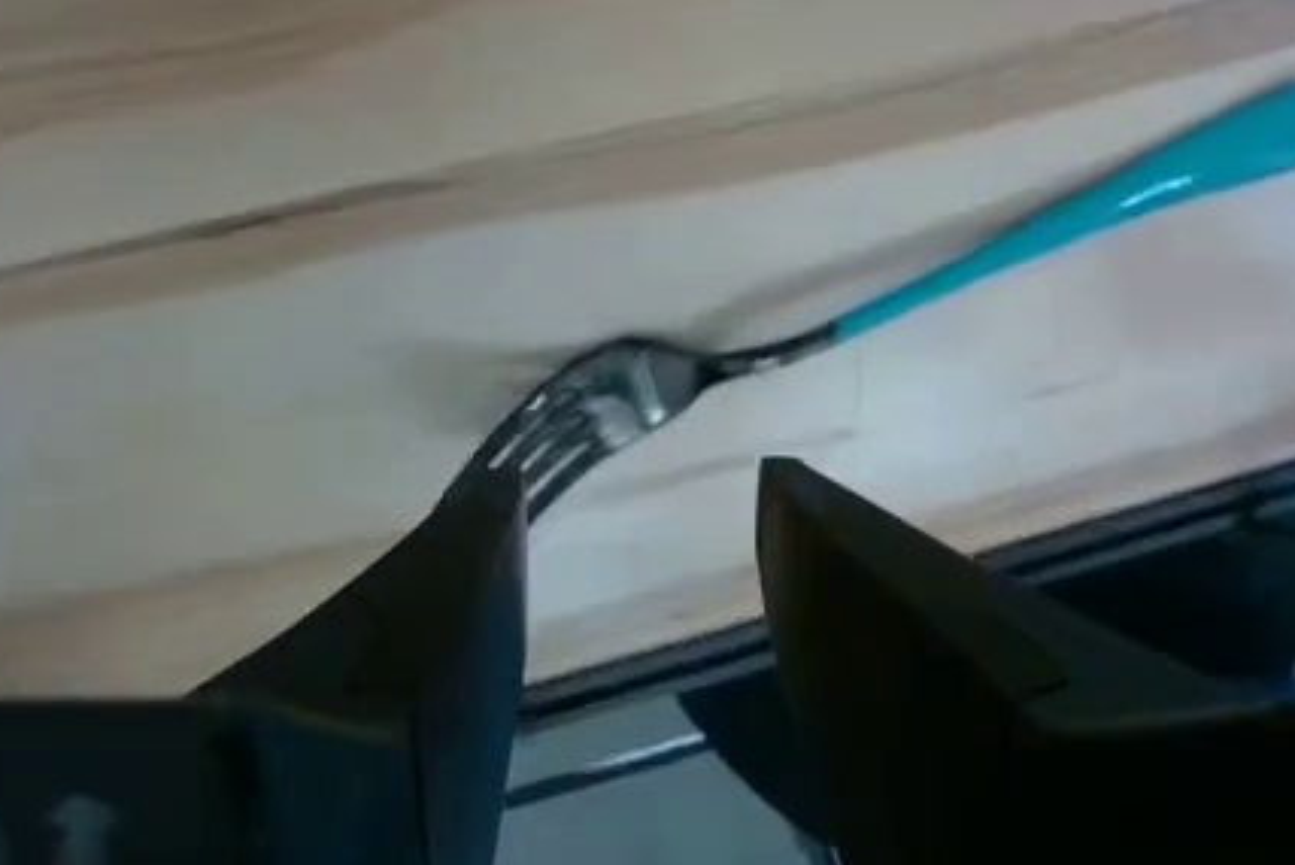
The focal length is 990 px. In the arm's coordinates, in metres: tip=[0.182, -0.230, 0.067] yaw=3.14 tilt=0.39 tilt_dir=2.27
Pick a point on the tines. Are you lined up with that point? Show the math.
Tines: pixel (583, 399)
Spot straight below the gripper: (485, 178)
Error right in the picture ≈ 0.018 m
Error up in the picture ≈ -0.054 m
Picture right, in the arm's axes = (cos(yaw), sin(yaw)) = (cos(3.14), sin(3.14)) = (-1.000, 0.002)
Picture up, in the arm's axes = (-sin(yaw), cos(yaw)) = (-0.002, -1.000)
Move = error right × picture right + error up × picture up = 0.018 × (-1.000, 0.002) + (-0.054) × (-0.002, -1.000) = (-0.018, 0.054) m
Target = tip + move = (0.182, -0.230) + (-0.018, 0.054) = (0.164, -0.176) m
Length of the move = √((-0.018)² + 0.054²) = 0.057 m
Lined up (within 0.02 m)? 0.057 ≥ 0.02, so no
